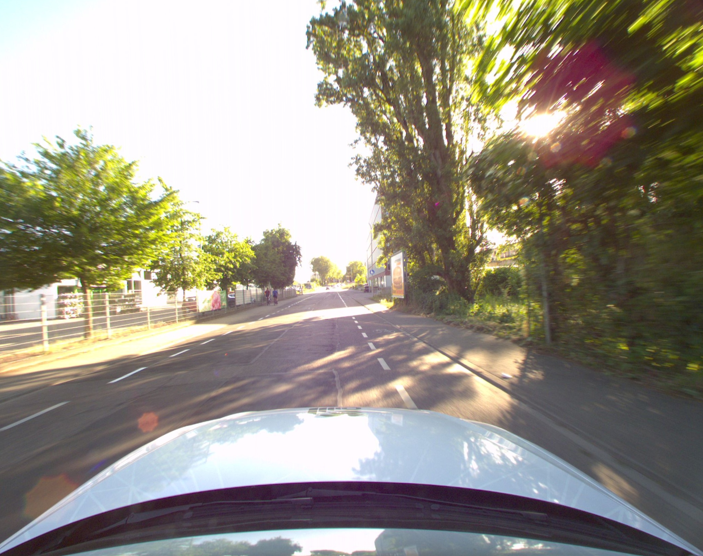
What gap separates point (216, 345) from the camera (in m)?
9.56

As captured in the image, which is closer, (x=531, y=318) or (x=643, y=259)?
(x=643, y=259)

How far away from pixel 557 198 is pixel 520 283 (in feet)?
7.09

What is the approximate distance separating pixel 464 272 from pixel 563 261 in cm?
1438

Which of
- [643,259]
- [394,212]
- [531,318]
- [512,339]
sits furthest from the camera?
[394,212]

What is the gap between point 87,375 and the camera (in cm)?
661

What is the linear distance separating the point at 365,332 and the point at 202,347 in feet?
16.9

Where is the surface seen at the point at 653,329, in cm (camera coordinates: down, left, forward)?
(71, -413, 478)

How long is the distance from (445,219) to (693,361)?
599 inches

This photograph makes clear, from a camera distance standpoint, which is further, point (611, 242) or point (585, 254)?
point (611, 242)

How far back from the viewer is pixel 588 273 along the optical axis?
5.80 meters

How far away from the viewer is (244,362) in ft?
22.1

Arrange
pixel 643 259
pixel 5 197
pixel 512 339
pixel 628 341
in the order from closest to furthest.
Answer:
pixel 643 259, pixel 628 341, pixel 512 339, pixel 5 197

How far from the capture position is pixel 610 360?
537cm

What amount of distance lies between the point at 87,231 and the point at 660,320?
12117 millimetres

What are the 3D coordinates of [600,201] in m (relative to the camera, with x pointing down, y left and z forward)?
(-1.25, -4.09, 5.71)

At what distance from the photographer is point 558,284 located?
21.3 feet

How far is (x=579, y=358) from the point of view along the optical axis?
5901mm

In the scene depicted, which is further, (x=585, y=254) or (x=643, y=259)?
(x=585, y=254)

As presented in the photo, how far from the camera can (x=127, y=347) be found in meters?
10.2

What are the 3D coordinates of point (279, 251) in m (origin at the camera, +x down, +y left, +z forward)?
(-4.19, 11.87, 52.40)

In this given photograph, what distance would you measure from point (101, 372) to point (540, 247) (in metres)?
9.62

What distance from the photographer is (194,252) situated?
1771cm
